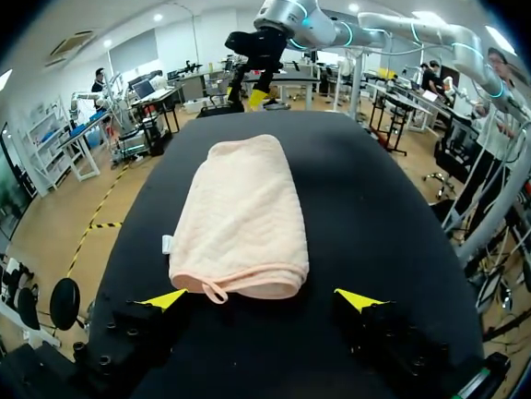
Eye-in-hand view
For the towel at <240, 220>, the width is 19.0 centimeters.
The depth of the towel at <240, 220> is 27.2 centimeters.
